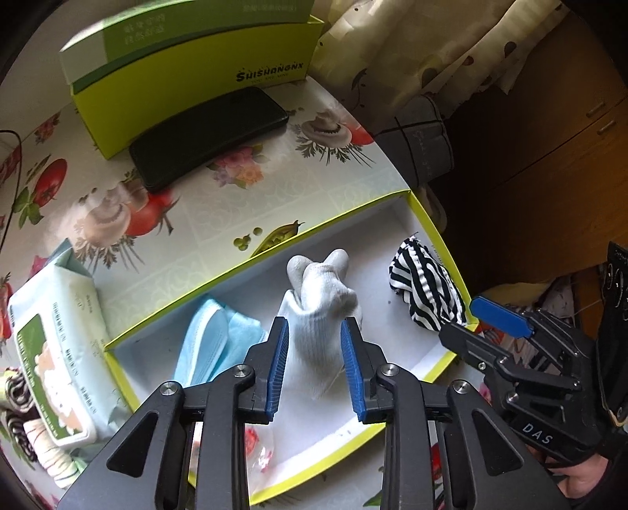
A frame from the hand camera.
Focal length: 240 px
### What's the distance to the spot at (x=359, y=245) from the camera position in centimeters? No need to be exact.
21

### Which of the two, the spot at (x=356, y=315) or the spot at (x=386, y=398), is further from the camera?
spot at (x=356, y=315)

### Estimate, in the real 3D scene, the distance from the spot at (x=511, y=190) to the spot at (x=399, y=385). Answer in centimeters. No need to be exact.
83

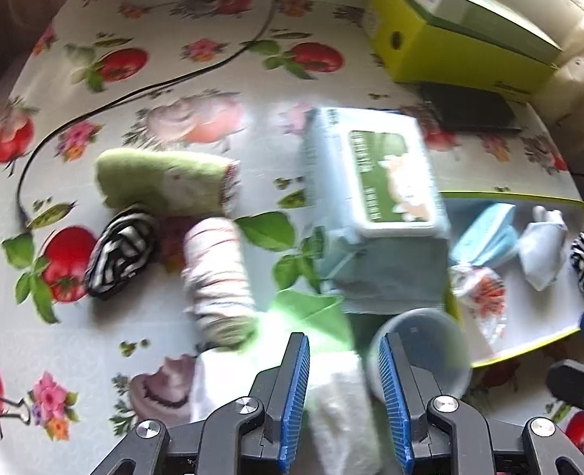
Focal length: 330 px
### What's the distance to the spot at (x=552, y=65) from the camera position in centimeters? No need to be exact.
33

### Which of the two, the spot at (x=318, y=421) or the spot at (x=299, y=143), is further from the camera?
spot at (x=299, y=143)

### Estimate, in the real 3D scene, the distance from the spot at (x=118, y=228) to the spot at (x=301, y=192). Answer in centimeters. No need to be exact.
15

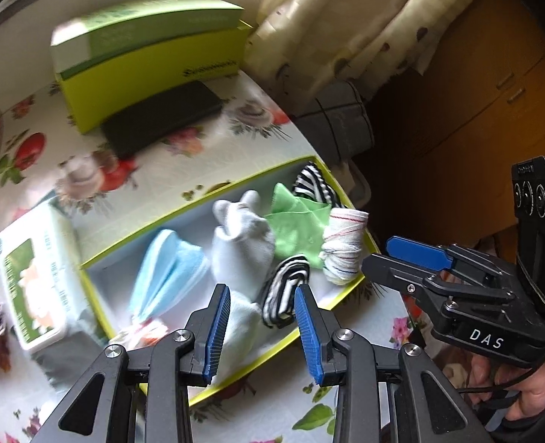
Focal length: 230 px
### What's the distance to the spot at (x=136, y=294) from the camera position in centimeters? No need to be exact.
17

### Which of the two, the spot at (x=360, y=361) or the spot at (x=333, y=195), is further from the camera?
spot at (x=333, y=195)

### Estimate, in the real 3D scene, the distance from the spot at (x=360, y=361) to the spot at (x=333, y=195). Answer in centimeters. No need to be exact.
21

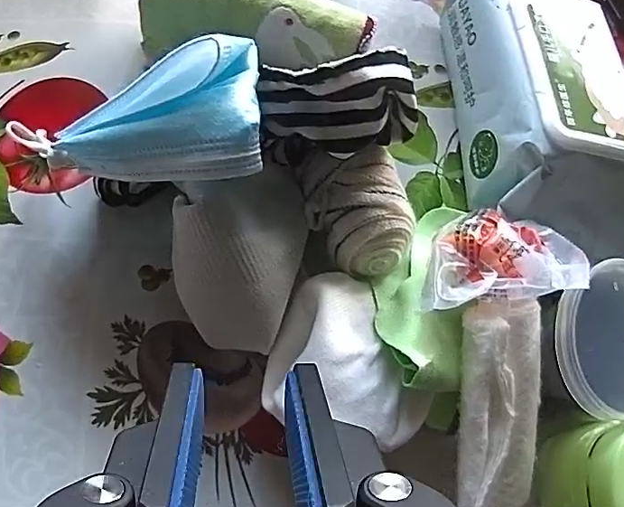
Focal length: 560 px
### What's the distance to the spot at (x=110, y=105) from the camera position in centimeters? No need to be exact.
19

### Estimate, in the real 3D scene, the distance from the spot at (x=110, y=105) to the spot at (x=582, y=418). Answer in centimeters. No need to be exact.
24

